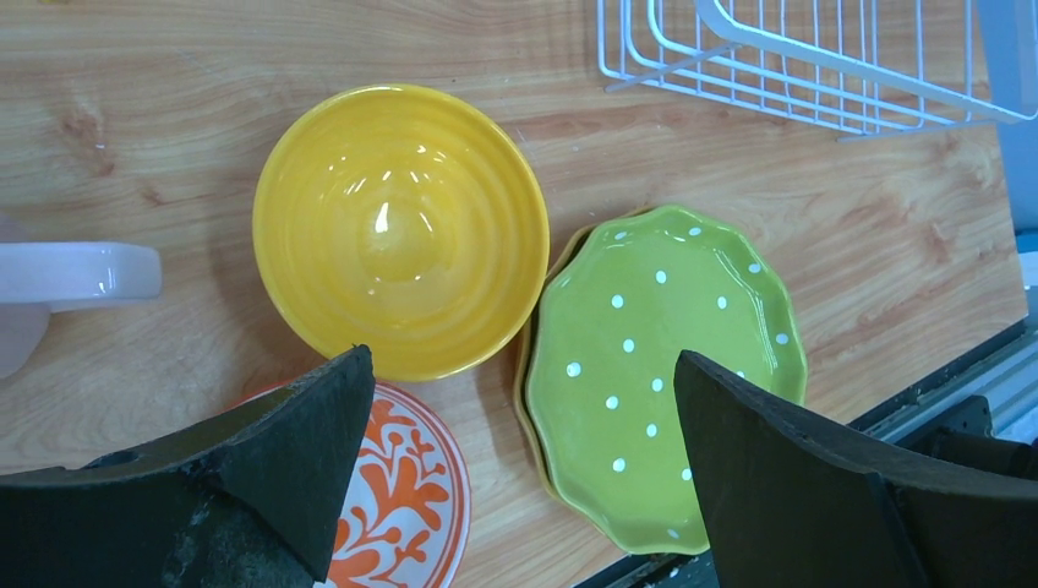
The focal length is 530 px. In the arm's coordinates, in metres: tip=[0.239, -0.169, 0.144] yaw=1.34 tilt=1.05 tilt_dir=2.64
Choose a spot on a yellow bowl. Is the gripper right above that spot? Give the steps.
Yellow bowl: pixel (402, 214)
Where the gripper would land: (436, 356)
Gap right in the image ≈ -0.012 m
Gap up in the image ≈ 0.066 m
Image right, in the arm's axes = (cos(yaw), sin(yaw)) = (cos(1.34), sin(1.34)) = (0.229, 0.973)
Image up, in the arm's axes = (-sin(yaw), cos(yaw)) = (-0.973, 0.229)
Move = gap right · image right + gap up · image up = -0.012 · (0.229, 0.973) + 0.066 · (-0.973, 0.229) = (-0.067, 0.003) m
Goal = tip + move = (0.239, -0.169) + (-0.067, 0.003) = (0.172, -0.166) m
Length of the move = √((-0.067)² + 0.003²) = 0.067 m
Lined up (within 0.02 m)? 0.067 ≥ 0.02, so no
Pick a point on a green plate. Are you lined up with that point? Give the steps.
Green plate: pixel (668, 288)
Where the gripper would land: (436, 356)
Gap right in the image ≈ 0.147 m
Gap up in the image ≈ 0.042 m
Image right, in the arm's axes = (cos(yaw), sin(yaw)) = (cos(1.34), sin(1.34)) = (0.229, 0.973)
Image up, in the arm's axes = (-sin(yaw), cos(yaw)) = (-0.973, 0.229)
Move = gap right · image right + gap up · image up = 0.147 · (0.229, 0.973) + 0.042 · (-0.973, 0.229) = (-0.007, 0.153) m
Goal = tip + move = (0.239, -0.169) + (-0.007, 0.153) = (0.232, -0.016) m
Length of the move = √((-0.007)² + 0.153²) = 0.153 m
Lined up (within 0.02 m)? 0.153 ≥ 0.02, so no
